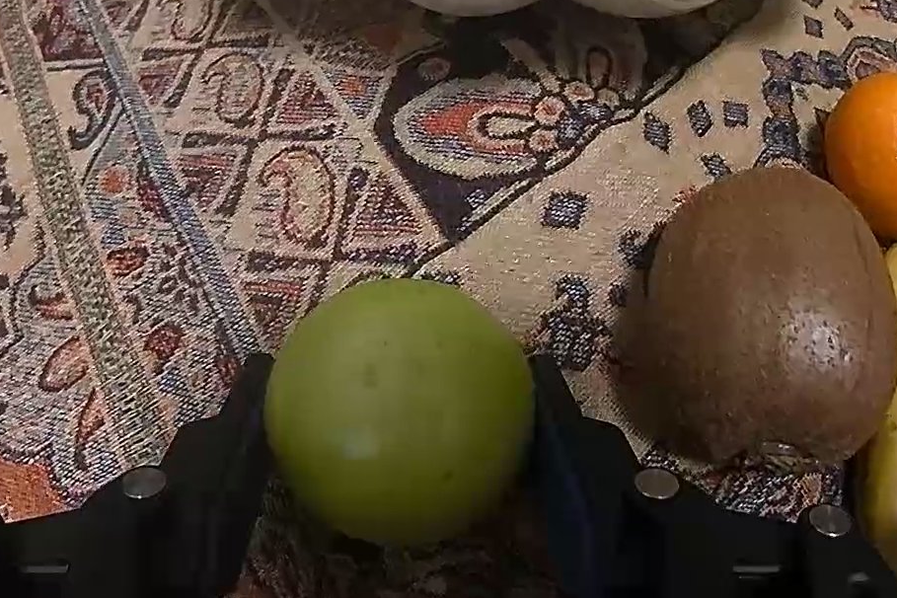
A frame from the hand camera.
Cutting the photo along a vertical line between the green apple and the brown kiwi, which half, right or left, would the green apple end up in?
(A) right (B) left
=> B
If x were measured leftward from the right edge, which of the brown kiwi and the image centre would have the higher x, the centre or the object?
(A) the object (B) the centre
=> B
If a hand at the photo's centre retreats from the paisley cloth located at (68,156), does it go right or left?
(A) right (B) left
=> A
